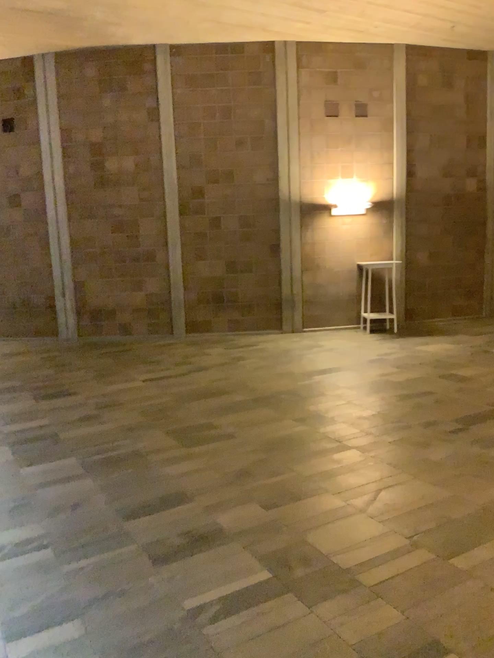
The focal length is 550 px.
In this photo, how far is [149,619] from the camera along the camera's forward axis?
7.58ft

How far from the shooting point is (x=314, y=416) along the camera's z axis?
16.0ft

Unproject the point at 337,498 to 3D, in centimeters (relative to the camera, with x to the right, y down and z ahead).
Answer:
(55, 107, 331)

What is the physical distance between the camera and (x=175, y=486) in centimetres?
357

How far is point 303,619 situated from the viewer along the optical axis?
2281 mm

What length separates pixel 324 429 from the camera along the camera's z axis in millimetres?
4539

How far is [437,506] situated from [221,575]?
137cm

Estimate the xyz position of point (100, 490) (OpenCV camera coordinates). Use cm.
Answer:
(-94, 109, 354)

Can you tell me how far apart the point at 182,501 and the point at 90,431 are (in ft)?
5.30

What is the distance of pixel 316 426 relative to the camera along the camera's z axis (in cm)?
461

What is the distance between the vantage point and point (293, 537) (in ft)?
9.51

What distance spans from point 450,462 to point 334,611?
180 cm

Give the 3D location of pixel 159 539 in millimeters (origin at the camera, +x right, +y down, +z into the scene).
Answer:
(-460, 1162, 2928)

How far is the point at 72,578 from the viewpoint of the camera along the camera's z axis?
2.62 m

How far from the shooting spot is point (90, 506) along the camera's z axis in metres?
3.34
